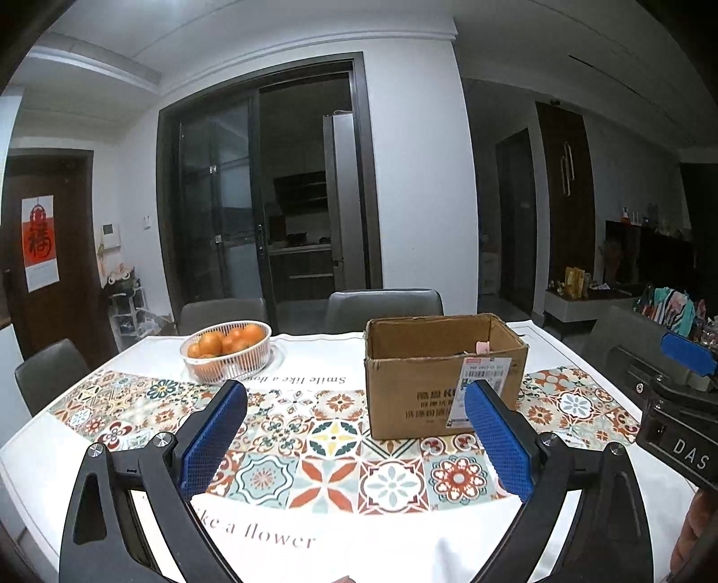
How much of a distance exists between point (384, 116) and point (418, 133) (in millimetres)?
220

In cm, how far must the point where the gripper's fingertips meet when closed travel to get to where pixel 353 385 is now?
45.5

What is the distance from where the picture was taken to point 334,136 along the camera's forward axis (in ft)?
5.213

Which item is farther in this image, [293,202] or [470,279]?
[293,202]

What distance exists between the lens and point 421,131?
52.51 inches

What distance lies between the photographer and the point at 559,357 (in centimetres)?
54.4

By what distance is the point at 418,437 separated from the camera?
0.389 meters

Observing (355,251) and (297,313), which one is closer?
(355,251)

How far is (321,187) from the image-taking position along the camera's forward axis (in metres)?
3.493

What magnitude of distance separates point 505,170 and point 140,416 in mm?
3931

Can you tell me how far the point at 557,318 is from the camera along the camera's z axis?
2.050 meters

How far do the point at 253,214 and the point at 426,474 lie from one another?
5.654 feet

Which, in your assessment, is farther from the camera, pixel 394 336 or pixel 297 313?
pixel 297 313

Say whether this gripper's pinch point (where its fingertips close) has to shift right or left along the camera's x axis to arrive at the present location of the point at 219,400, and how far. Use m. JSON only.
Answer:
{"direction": "left", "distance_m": 0.054}

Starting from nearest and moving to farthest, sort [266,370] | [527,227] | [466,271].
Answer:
[266,370]
[466,271]
[527,227]

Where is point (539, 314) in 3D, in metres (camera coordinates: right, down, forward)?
(1.942, 0.099, 2.463)

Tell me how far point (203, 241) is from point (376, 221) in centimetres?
123.1

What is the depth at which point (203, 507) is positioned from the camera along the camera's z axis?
0.257 metres

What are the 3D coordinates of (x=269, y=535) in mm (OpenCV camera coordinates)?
(-104, 276, 233)

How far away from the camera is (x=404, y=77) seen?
4.028 feet

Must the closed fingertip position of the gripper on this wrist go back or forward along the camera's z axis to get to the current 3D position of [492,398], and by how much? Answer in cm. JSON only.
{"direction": "back", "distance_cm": 3.5}

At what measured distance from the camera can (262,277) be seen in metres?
1.743

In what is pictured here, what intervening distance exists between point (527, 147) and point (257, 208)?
2.766 metres

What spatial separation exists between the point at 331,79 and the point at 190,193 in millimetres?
1286

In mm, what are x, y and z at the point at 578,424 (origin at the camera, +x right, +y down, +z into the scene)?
(388, 208, 329)

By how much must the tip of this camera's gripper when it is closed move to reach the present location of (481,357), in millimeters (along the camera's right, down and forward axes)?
(168, 35, 206)

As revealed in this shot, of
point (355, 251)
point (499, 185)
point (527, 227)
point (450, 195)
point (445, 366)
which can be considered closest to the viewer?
point (445, 366)
